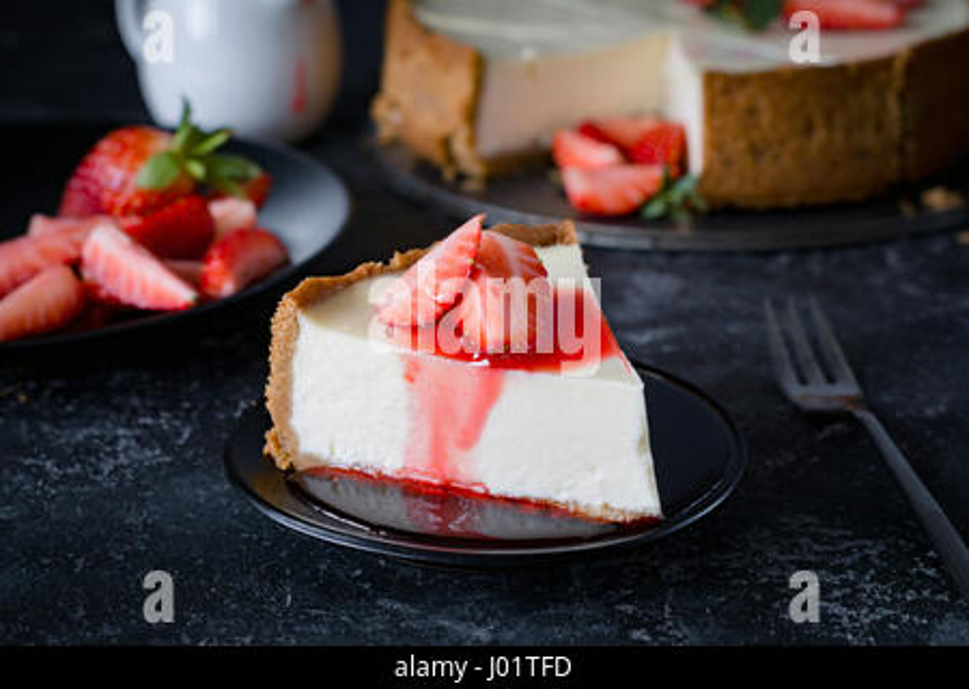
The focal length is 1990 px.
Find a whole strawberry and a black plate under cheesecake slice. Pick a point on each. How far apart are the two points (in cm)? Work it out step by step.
Whole strawberry: at (153, 171), depth ≈ 66.7 cm
Black plate under cheesecake slice: at (513, 528), depth ≈ 51.5 cm
Offset across the image ≈ 15.8 cm
Depth offset = 66.7 − 51.5 = 15.2 cm
Total distance = √(offset across the image² + depth offset²) = √(15.8² + 15.2²) = 21.9 cm
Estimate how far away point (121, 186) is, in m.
0.678
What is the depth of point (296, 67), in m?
0.811
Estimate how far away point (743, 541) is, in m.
0.537
